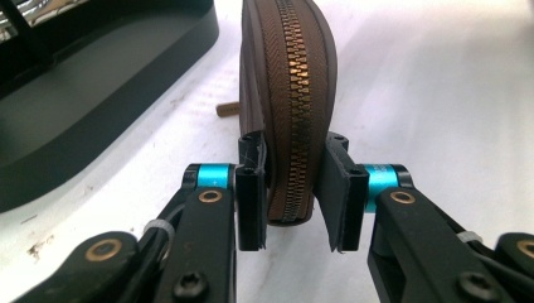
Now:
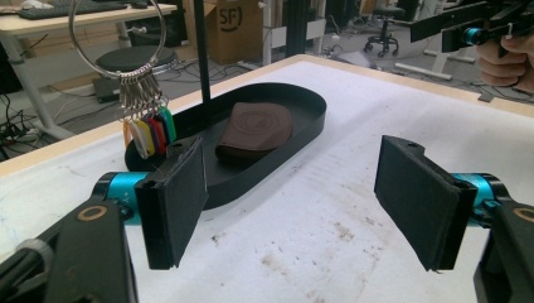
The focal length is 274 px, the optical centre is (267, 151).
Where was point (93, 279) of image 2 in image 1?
on the gripper
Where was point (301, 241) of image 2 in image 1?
hidden
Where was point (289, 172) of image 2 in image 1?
[165, 110]
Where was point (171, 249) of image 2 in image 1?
on the gripper
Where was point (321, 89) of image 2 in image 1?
out of view
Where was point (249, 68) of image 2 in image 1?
out of view
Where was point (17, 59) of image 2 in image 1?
out of view
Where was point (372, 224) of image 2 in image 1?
hidden
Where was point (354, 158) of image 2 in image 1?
hidden
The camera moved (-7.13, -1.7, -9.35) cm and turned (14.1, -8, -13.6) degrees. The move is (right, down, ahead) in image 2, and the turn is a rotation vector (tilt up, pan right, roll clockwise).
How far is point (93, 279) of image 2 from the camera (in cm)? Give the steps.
Same point in image 1: it moves with the camera, so can't triangulate
Estimated depth ≈ 4.6 cm
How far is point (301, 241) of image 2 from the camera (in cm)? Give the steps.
Same point in image 1: hidden, so can't triangulate
Estimated depth ≈ 24.1 cm
